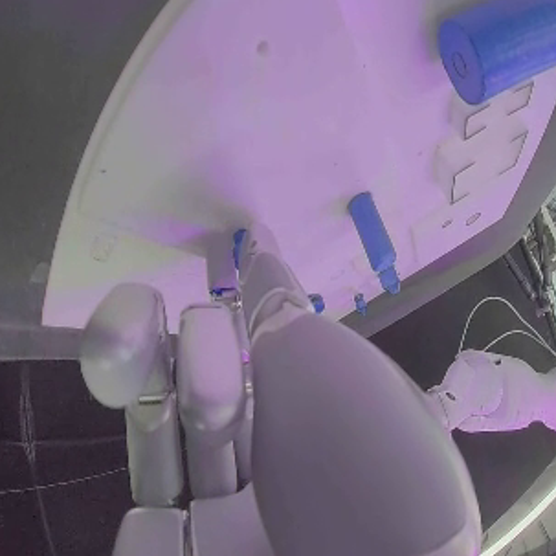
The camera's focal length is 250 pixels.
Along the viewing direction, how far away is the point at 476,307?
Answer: 0.599 m
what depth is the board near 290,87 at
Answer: 0.094 m
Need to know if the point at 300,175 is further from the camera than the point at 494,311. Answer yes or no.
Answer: No
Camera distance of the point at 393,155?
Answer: 0.138 m
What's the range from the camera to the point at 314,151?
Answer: 0.123 m
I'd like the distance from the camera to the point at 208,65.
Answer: 0.078 m
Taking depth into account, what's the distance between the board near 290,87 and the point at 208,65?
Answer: 0.034 m
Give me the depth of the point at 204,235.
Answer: 0.145 m
